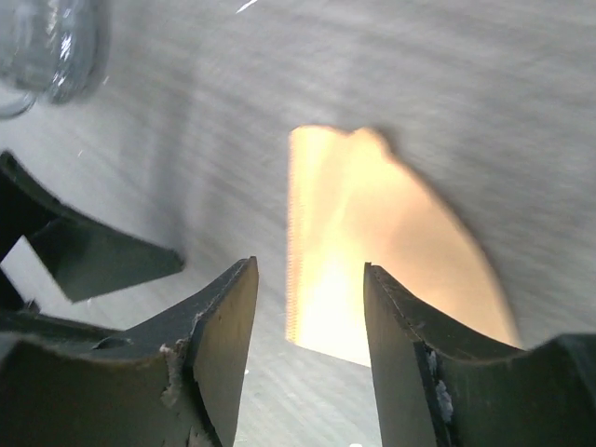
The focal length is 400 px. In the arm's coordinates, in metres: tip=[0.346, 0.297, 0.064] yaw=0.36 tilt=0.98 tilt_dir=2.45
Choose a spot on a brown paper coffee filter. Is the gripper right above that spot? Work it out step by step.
Brown paper coffee filter: at (370, 216)
Going straight down, the gripper lands at: (370, 254)
Offset right in the image ≈ 0.000 m
Offset up in the image ≈ 0.018 m
Image right, in the arm's axes = (cos(yaw), sin(yaw)) = (cos(0.36), sin(0.36)) = (0.936, 0.352)
Image up, in the arm's axes = (-sin(yaw), cos(yaw)) = (-0.352, 0.936)
Move = offset right × image right + offset up × image up = 0.000 × (0.936, 0.352) + 0.018 × (-0.352, 0.936) = (-0.006, 0.017) m
Target = tip + move = (0.346, 0.297) + (-0.006, 0.017) = (0.340, 0.314) m
Length of the move = √((-0.006)² + 0.017²) = 0.018 m
Lined up (within 0.02 m)? 0.018 < 0.02, so yes
